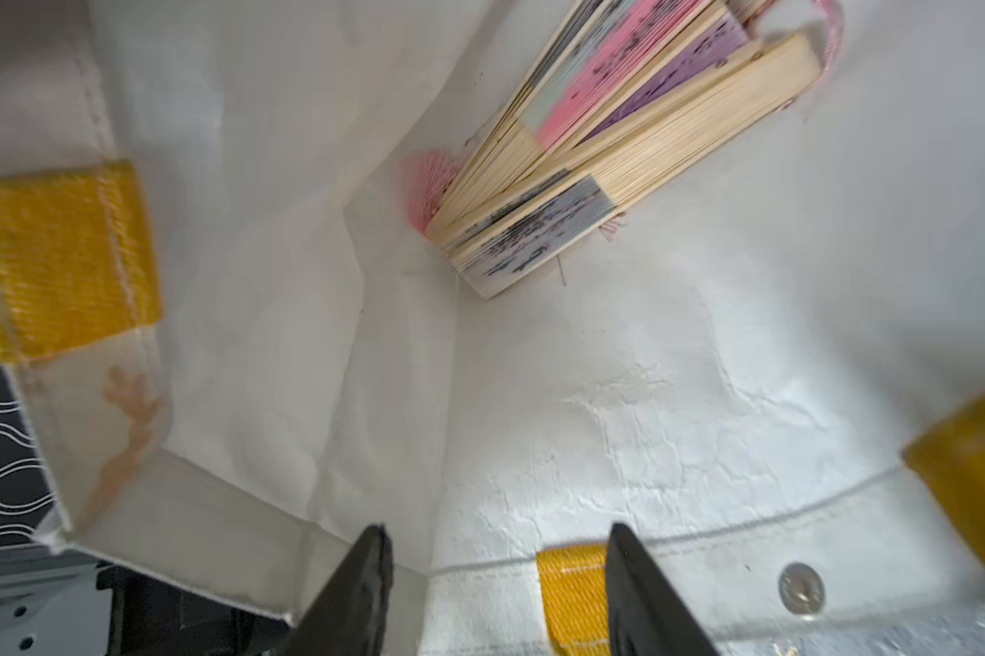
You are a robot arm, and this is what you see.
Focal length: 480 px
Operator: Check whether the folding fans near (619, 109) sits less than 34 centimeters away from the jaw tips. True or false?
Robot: True.
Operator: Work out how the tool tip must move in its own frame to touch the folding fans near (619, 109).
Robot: Right: 5.7 centimeters / up: 5.4 centimeters / forward: 19.1 centimeters.
